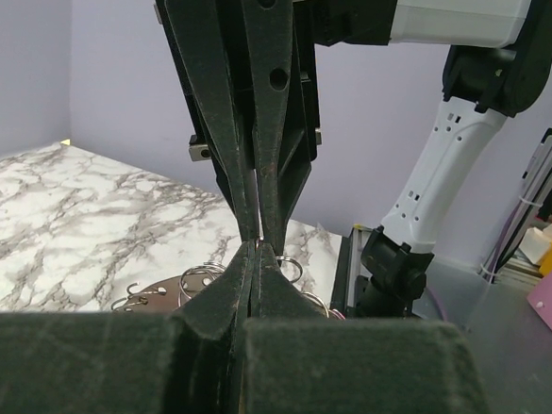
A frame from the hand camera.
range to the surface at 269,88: 16.0 centimetres
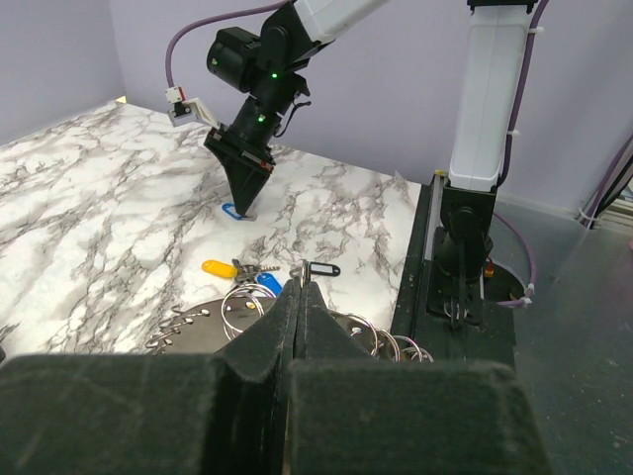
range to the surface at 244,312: 45.5 centimetres
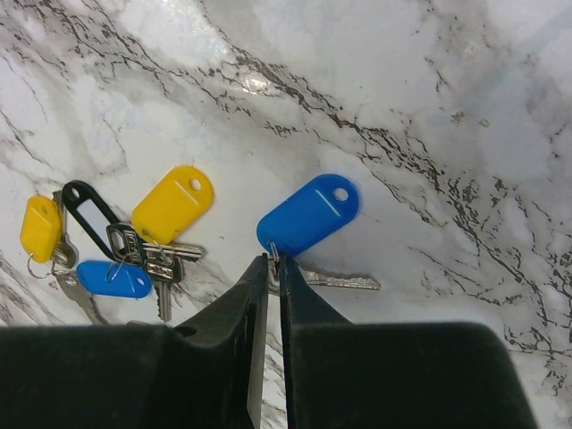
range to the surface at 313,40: 11.2 centimetres
